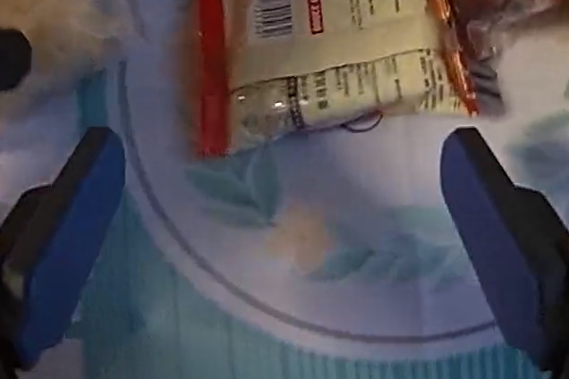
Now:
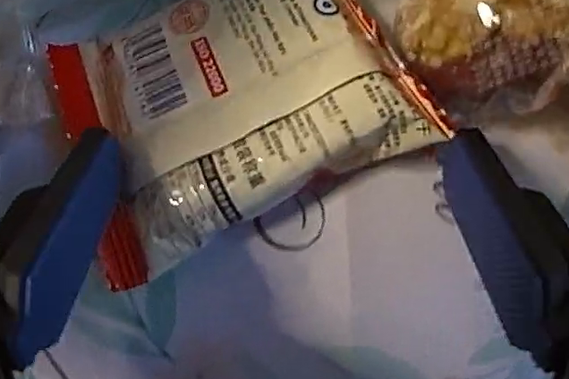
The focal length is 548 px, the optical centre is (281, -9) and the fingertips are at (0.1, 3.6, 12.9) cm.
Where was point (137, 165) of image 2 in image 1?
[239, 70]
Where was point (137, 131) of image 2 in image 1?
[249, 44]
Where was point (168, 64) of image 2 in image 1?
out of view
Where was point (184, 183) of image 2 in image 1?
[272, 92]
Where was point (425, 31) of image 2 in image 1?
out of view
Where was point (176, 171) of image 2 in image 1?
[270, 81]
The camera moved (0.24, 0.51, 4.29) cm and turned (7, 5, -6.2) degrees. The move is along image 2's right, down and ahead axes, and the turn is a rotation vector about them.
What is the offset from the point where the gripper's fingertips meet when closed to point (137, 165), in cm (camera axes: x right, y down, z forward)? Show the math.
Same point in image 1: (239, 70)
Lens distortion: too large to triangulate
Depth by eye ≈ 11.9 cm
Right of the camera ≈ -3.3 cm
Down from the camera ≈ 4.0 cm
Offset = (right, down, depth) - fingertips = (-3.3, 4.0, 11.9) - (0.1, 3.6, 12.9) = (-3.4, 0.4, -1.0) cm
Would the fingertips close on that exact spot? maybe
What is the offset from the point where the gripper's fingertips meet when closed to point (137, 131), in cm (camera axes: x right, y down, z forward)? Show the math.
Same point in image 1: (249, 44)
Lens distortion: too large to triangulate
Depth by eye ≈ 12.4 cm
Right of the camera ≈ -3.4 cm
Down from the camera ≈ 3.3 cm
Offset = (right, down, depth) - fingertips = (-3.4, 3.3, 12.4) - (0.1, 3.6, 12.9) = (-3.5, -0.3, -0.5) cm
Would the fingertips close on that exact spot? maybe
